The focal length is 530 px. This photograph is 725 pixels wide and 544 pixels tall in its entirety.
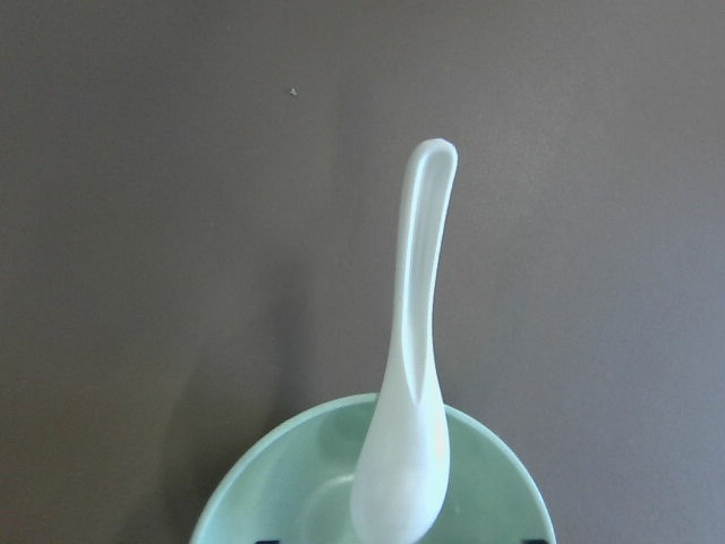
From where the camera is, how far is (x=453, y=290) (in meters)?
0.27

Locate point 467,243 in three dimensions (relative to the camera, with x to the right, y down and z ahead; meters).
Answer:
(0.054, -0.016, 0.271)

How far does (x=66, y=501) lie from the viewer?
217mm

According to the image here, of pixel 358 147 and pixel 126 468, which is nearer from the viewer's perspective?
pixel 126 468

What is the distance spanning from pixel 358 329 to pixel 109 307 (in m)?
0.11

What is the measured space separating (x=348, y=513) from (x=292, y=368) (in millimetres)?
69

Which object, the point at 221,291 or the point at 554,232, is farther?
the point at 554,232

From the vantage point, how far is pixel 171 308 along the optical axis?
0.773 feet

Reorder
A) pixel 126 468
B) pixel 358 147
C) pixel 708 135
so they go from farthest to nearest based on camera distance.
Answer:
pixel 708 135, pixel 358 147, pixel 126 468

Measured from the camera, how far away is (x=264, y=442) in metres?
0.20

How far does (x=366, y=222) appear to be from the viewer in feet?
0.85

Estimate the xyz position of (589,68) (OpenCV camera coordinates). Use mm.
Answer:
(130, -118, 301)

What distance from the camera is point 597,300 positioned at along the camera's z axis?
283mm

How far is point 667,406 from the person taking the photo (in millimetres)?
283

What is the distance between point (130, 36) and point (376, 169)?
0.13m

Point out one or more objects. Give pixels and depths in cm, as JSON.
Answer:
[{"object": "table", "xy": [170, 226], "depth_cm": 24.0}]

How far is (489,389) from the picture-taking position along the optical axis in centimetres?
26.3

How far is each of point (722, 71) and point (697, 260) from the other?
0.403 feet
